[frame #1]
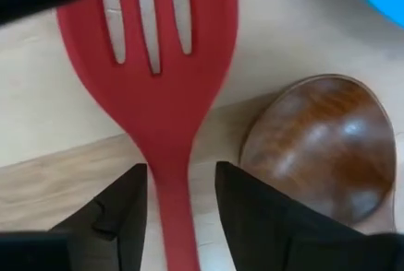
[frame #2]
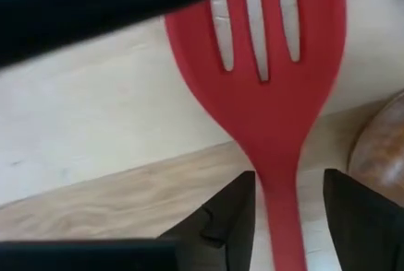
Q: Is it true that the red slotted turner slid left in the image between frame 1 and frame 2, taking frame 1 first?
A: No.
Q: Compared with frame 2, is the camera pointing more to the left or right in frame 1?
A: Right.
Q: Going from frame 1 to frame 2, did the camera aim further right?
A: No.
